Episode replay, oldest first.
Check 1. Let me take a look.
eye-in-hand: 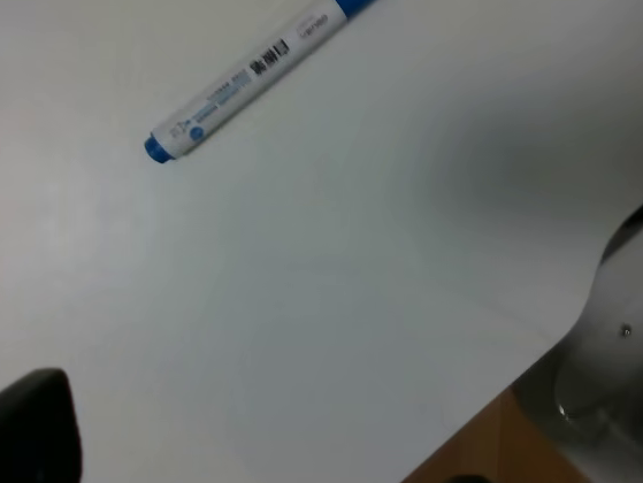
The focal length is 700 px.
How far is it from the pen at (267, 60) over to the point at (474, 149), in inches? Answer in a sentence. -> The pen at (267, 60) and the point at (474, 149) are 4.0 in apart.
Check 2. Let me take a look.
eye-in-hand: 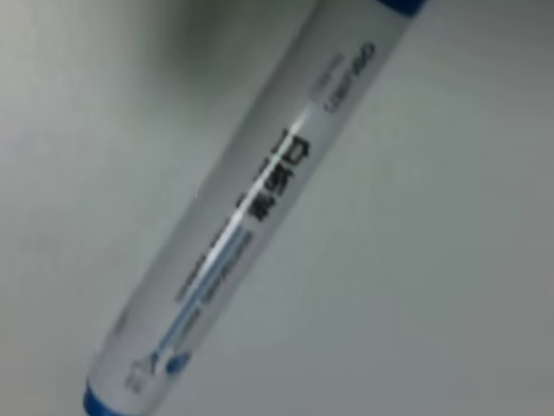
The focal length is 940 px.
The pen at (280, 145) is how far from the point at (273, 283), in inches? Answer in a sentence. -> The 3D distance between the point at (273, 283) and the pen at (280, 145) comes to 1.6 in.
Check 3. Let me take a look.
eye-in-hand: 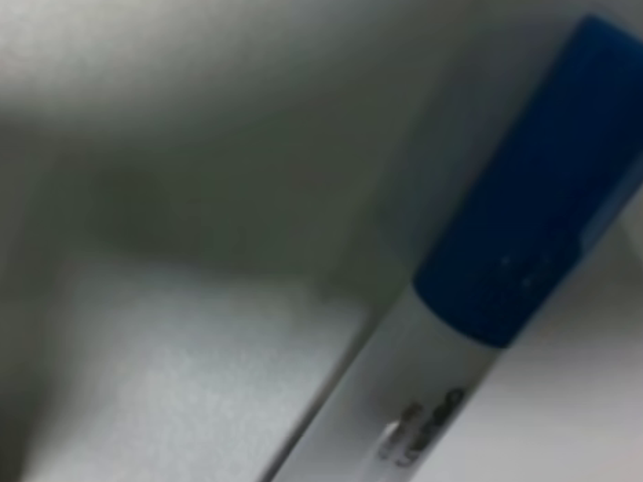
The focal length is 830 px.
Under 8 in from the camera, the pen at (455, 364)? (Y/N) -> Y.
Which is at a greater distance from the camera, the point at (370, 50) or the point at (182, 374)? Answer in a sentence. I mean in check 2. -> Of the point at (370, 50) and the point at (182, 374), the one with the larger depth is the point at (182, 374).
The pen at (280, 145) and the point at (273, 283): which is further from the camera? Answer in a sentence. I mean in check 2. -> Of the two, the pen at (280, 145) and the point at (273, 283), the farther is the point at (273, 283).
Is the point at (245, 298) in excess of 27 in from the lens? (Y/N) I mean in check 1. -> N.
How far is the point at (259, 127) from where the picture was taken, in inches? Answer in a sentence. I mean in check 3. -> The point at (259, 127) lies at roughly 4.0 in from the camera.
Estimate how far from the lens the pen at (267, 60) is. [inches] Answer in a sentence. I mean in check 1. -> Along the camera's viewing axis, the pen at (267, 60) is 11.8 in out.
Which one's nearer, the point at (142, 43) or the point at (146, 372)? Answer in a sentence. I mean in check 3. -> For the point at (142, 43) versus the point at (146, 372), closer to the camera is the point at (142, 43).
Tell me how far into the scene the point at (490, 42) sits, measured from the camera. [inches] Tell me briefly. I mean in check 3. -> The camera depth at the point at (490, 42) is 3.9 in.
